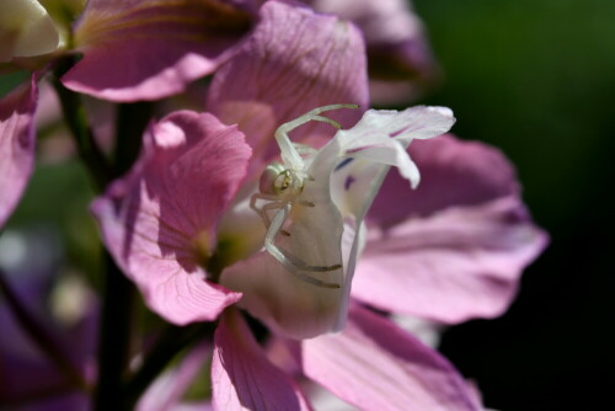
The pink petal located at <176, 214>: how wide (m)? Just the number.
0.009
